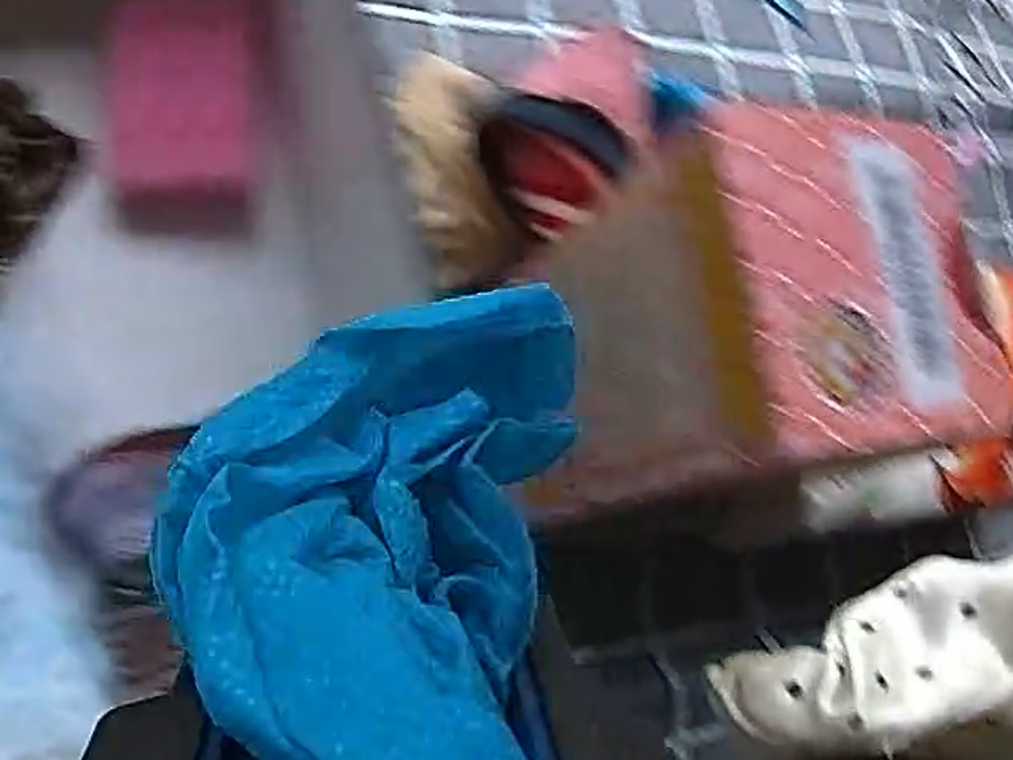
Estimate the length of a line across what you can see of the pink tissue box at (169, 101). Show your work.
Physical size ~ 4.8 cm
Edges: (107, 101), (255, 101)
Size in pixels = 255 - 107 = 148 px
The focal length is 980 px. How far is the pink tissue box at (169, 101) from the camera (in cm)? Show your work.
Distance = focal length * physical size / size in pixels = 980 * 4.8 / 148 = 31.8 cm
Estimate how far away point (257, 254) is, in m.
0.313
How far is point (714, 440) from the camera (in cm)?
19.9
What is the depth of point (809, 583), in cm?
33.7
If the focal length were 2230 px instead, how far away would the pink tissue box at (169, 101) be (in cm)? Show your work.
Distance = focal length * physical size / size in pixels = 2230 * 4.8 / 148 = 72.3 cm
